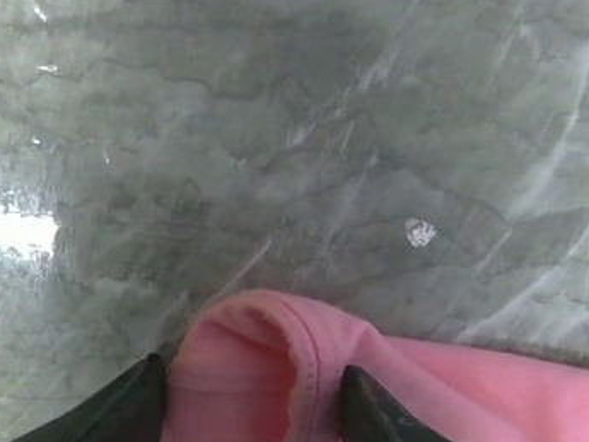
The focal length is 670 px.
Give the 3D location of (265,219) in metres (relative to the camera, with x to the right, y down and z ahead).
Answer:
(-0.006, 0.000, 0.145)

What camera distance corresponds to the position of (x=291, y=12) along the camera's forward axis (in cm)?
13.3

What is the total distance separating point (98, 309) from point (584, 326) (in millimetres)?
118

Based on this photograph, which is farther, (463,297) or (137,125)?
(463,297)

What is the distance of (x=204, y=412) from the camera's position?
0.465ft

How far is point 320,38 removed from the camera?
135 mm

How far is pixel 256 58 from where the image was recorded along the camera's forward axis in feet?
0.441

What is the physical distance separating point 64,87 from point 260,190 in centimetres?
4.3

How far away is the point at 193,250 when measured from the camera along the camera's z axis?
14.4 centimetres

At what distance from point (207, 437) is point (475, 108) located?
3.58 inches

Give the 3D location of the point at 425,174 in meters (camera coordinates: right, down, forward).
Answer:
(0.028, -0.010, 0.148)

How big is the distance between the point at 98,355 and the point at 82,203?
3.6cm

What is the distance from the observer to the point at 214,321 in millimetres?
144

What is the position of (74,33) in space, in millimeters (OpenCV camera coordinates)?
(-41, -34, 127)

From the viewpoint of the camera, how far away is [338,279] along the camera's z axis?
0.152 metres

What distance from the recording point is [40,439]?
9.4cm

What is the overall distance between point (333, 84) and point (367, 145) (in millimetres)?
15

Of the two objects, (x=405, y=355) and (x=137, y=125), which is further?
(x=405, y=355)

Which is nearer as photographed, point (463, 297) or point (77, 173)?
point (77, 173)

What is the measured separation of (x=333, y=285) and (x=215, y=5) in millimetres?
64

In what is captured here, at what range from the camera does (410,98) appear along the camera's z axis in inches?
5.59
